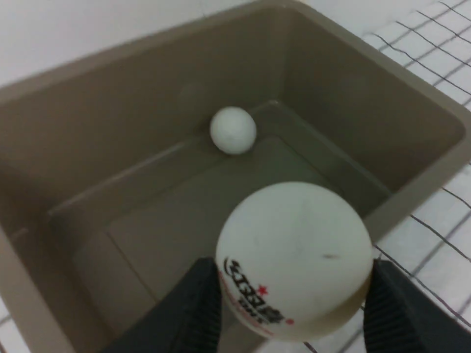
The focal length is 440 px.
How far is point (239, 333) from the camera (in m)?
0.208
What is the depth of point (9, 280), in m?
0.212
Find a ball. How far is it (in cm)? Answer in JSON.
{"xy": [294, 254], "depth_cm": 10.0}
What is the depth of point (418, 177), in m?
0.275
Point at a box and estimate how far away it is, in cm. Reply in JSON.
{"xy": [107, 188], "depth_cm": 36.2}
